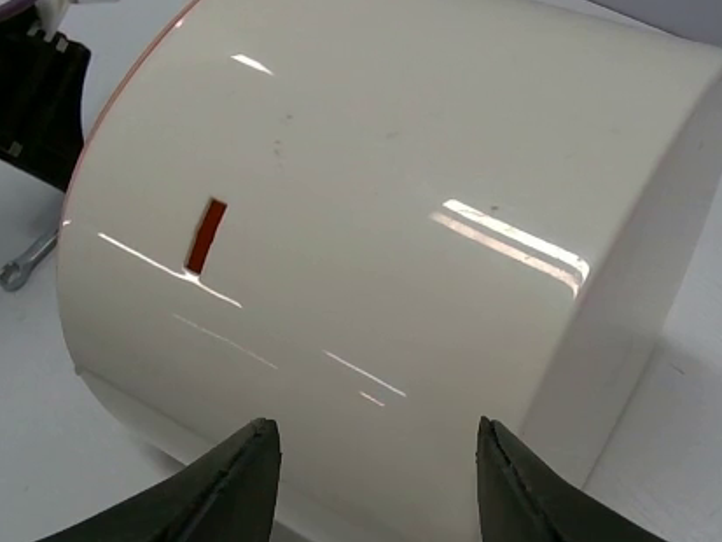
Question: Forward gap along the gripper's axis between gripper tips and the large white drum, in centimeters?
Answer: around 7 centimeters

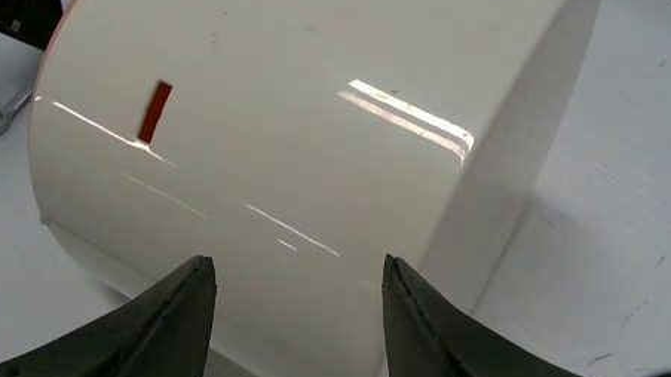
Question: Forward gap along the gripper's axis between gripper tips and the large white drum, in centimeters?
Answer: around 7 centimeters

